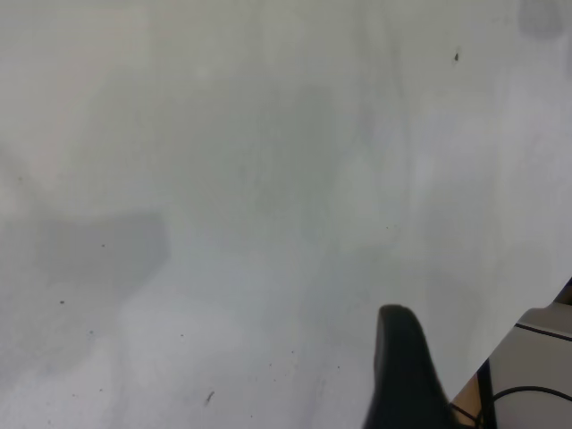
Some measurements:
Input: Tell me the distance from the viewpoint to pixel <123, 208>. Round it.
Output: 8 in from the camera.
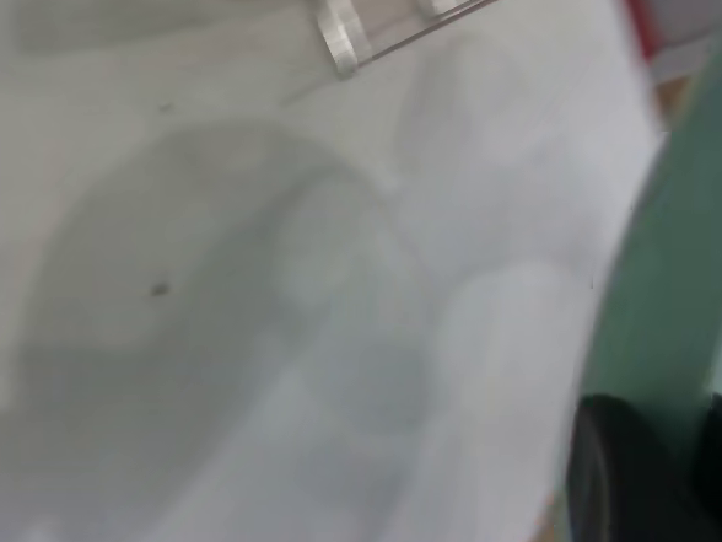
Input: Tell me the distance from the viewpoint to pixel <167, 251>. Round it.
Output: 11 in from the camera.
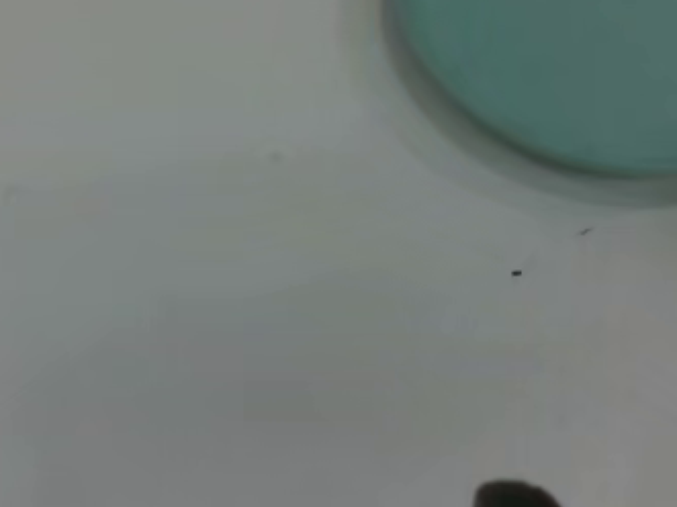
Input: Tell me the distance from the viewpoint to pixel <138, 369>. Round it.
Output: 18 in from the camera.
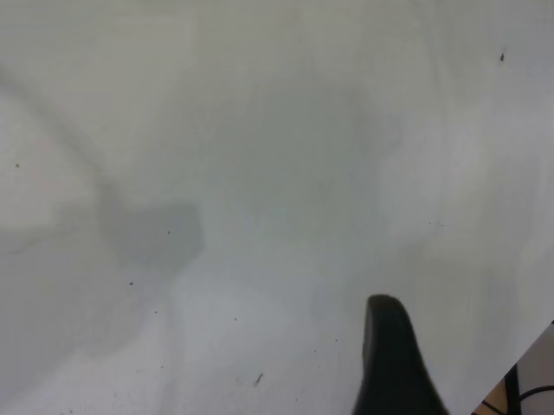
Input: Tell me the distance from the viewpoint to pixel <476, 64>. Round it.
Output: 13 in from the camera.
